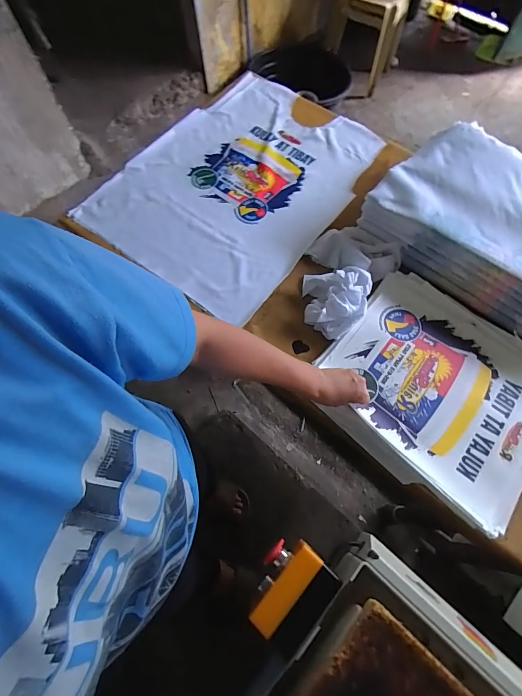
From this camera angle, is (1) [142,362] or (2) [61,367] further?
(1) [142,362]

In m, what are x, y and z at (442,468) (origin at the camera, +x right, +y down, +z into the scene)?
(0.317, 0.210, 0.622)

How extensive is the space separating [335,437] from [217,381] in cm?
52.2

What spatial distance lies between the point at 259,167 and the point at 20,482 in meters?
0.933

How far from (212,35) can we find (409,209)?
6.204ft

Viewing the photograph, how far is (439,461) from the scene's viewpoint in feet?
2.059

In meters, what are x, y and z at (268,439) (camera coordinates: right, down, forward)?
(0.028, 0.348, 1.355)

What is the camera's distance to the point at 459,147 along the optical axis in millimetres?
807

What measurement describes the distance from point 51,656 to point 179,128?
1.104m

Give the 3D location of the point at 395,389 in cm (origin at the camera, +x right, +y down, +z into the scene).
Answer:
(25.7, 7.9, 68.0)

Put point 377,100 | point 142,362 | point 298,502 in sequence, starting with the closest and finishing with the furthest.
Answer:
1. point 142,362
2. point 298,502
3. point 377,100

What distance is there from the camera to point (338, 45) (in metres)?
2.236

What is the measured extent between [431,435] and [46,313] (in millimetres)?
646

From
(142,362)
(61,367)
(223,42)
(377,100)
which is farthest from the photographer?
(377,100)

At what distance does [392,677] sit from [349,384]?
0.343 meters

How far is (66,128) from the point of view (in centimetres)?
161.3

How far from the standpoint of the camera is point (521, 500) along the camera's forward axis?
61.9 cm

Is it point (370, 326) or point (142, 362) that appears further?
point (370, 326)

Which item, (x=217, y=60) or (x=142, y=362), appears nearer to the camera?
(x=142, y=362)

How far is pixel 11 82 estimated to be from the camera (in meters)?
1.391

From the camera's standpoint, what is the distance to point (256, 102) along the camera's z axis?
3.437 ft

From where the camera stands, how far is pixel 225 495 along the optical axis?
1.202 m

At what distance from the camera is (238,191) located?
0.903 metres
